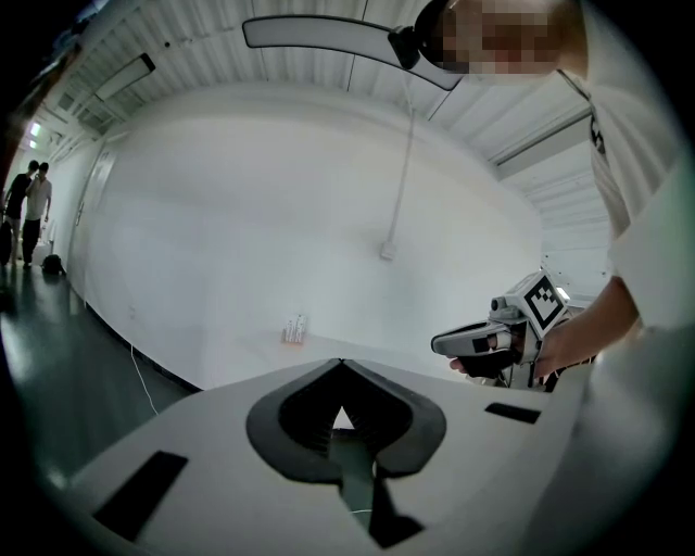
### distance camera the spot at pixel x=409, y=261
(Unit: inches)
38.5 inches

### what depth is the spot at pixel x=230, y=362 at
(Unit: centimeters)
82.8 centimeters

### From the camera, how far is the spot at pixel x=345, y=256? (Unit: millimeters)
920 millimeters

